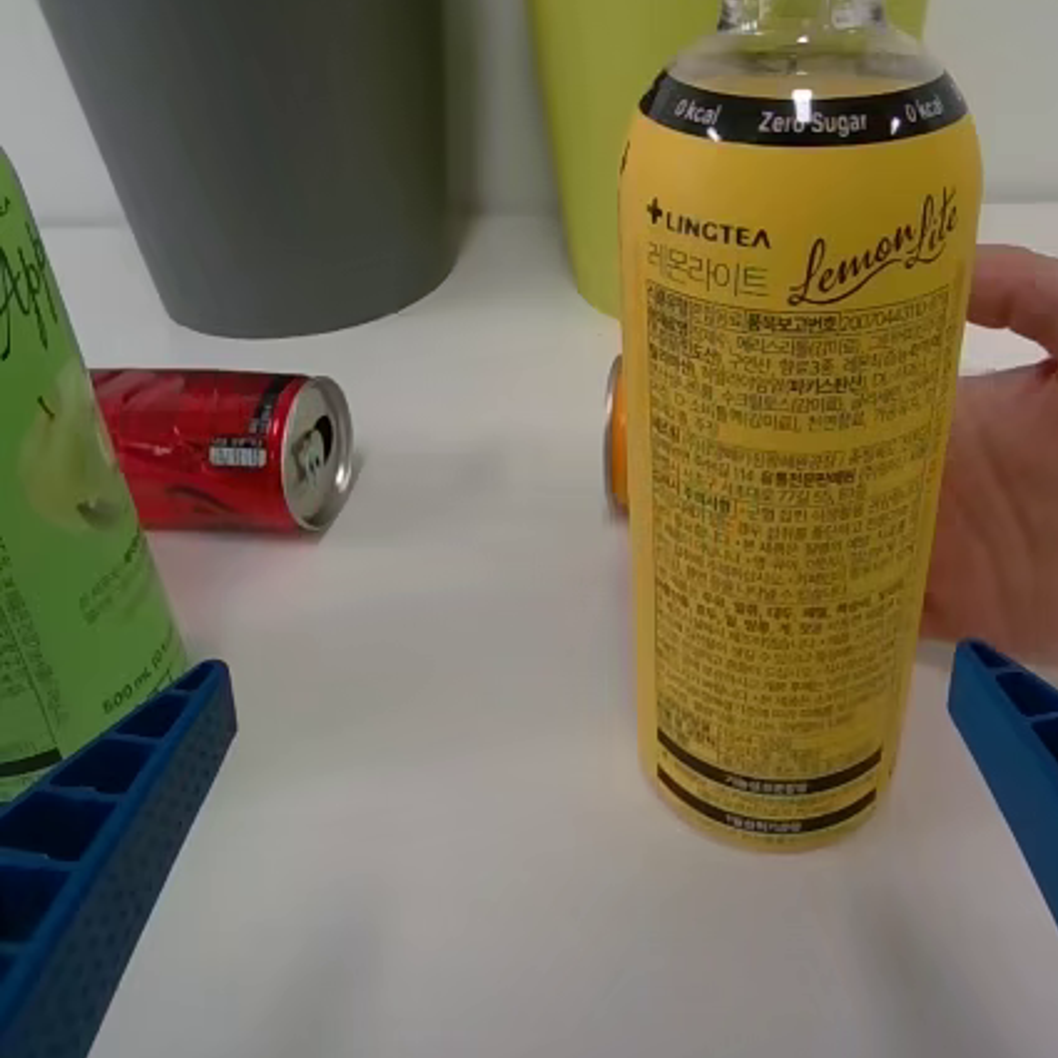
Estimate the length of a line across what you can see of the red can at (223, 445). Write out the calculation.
Actual size ≈ 5.4 cm
Edge pixels: (220, 531), (226, 372)
Size in the image = sqrt((226 - 220)^2 + (531 - 372)^2) = 159 px
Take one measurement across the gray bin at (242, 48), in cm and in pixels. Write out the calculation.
Actual size ≈ 16.7 cm
Edge pixels: (69, 74), (444, 55)
Size in the image = sqrt((444 - 69)^2 + (74 - 55)^2) = 375 px
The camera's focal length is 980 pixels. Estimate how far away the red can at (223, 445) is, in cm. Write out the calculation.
Distance = focal length * actual size / size in the image = 980 * 5.4 / 159 = 33.3 cm
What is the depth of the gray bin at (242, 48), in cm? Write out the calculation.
Distance = focal length * actual size / size in the image = 980 * 16.7 / 375 = 43.6 cm
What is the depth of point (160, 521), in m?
0.338
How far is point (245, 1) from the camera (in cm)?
38.9
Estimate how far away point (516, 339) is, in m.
0.463
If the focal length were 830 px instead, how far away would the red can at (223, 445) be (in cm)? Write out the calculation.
Distance = focal length * actual size / size in the image = 830 * 5.4 / 159 = 28.2 cm
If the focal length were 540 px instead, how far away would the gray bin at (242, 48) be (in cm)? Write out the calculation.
Distance = focal length * actual size / size in the image = 540 * 16.7 / 375 = 24.0 cm
